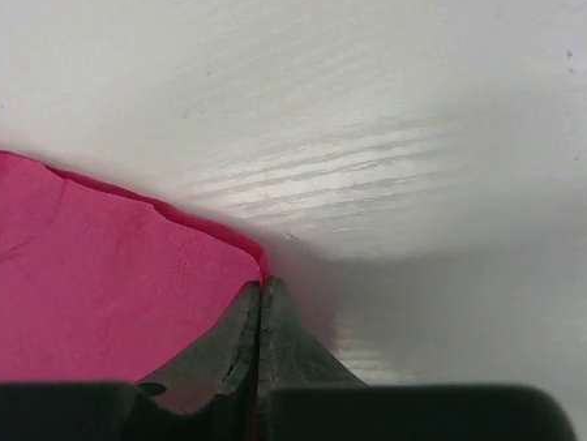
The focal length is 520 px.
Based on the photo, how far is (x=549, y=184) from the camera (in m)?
0.133

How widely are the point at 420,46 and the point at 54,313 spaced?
16.6 cm

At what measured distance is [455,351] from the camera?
0.482 feet

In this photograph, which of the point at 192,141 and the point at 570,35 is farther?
the point at 192,141

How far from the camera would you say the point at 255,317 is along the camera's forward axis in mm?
113

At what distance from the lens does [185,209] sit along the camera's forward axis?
17.8 cm

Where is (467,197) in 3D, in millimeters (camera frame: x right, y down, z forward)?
(47, -6, 141)

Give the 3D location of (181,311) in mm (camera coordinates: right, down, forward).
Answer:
(-38, 31, 176)

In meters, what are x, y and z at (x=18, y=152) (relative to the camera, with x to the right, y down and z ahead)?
(-0.112, -0.028, 0.207)

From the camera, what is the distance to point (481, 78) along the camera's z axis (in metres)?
0.136

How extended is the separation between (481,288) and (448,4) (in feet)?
0.252

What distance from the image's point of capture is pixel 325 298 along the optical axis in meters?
0.161

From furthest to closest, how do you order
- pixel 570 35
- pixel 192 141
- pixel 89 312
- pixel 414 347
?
pixel 89 312 → pixel 192 141 → pixel 414 347 → pixel 570 35

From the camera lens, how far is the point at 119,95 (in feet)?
0.602

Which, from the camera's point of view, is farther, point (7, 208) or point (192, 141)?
point (7, 208)

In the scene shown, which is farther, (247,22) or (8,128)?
(8,128)

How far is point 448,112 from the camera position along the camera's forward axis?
14.0 centimetres

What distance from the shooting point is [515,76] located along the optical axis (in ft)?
0.436

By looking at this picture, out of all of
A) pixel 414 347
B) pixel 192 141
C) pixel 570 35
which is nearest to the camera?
pixel 570 35

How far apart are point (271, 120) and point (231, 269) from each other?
49mm

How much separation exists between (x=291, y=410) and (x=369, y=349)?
0.130m

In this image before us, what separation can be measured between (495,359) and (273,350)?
0.262 ft

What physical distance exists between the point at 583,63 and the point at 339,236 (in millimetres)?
78
